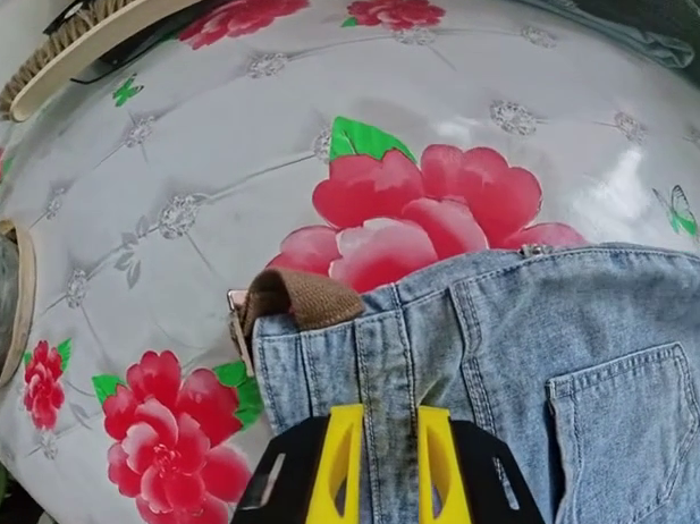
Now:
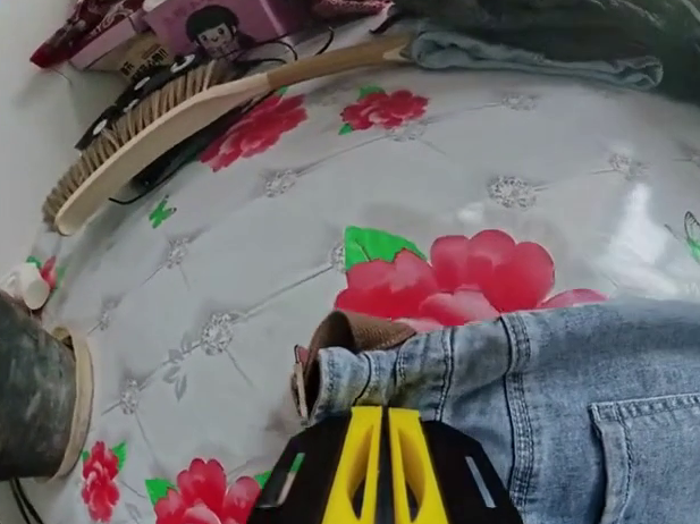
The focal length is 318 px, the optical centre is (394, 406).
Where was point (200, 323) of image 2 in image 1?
[160, 205]
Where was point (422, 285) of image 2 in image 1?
[408, 188]
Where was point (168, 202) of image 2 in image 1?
[136, 80]
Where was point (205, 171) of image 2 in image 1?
[183, 49]
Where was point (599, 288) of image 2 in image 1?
[579, 228]
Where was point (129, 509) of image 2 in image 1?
[75, 411]
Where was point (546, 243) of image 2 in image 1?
[537, 173]
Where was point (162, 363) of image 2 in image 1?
[114, 249]
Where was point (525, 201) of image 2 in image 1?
[525, 129]
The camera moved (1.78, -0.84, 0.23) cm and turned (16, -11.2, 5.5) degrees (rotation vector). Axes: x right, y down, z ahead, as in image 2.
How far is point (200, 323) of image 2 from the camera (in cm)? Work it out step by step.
Match in image 1: (160, 205)
Lens distortion: too large to triangulate
Depth ≈ 25.0 cm
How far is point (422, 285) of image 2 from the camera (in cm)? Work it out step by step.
Match in image 1: (408, 188)
Lens distortion: too large to triangulate
Depth ≈ 21.5 cm
